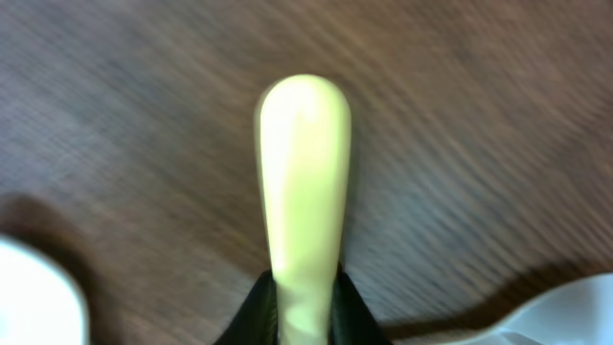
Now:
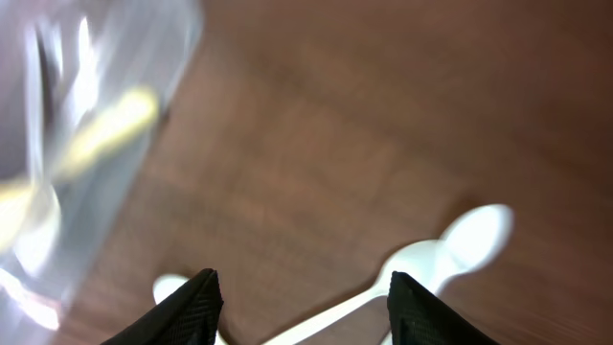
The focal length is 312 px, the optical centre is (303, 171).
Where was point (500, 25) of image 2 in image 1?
out of view
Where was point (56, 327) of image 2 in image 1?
out of view
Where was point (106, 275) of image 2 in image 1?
out of view
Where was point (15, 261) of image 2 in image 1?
out of view
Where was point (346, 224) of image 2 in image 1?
[467, 186]
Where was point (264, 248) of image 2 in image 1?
[236, 193]
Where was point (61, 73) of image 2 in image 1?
out of view
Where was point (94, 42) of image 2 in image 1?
out of view
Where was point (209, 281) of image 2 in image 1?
on the gripper
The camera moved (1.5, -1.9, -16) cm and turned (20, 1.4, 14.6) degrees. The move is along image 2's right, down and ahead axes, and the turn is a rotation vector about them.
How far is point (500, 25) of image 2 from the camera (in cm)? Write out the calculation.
In image 1: out of view, so can't triangulate
Depth ≈ 26.5 cm
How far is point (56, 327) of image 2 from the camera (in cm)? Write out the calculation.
In image 1: out of view, so can't triangulate
Depth ≈ 22.2 cm
